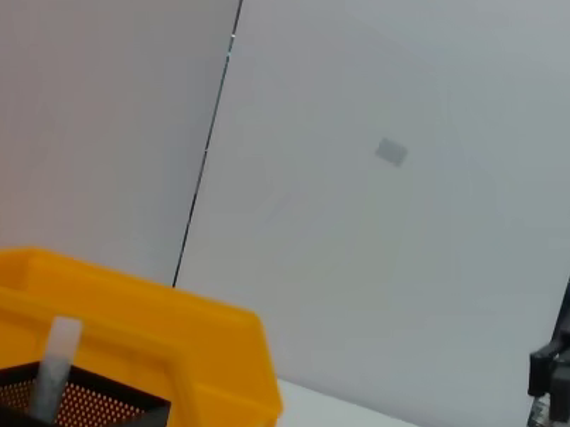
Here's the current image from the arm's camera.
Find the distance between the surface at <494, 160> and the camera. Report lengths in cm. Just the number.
85.3
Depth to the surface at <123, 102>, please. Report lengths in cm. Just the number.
79.6
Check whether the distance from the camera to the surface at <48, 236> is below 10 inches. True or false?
false
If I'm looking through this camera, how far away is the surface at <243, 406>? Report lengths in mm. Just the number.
597
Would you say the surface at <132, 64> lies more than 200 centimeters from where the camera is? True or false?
false
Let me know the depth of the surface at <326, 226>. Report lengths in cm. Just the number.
91.4
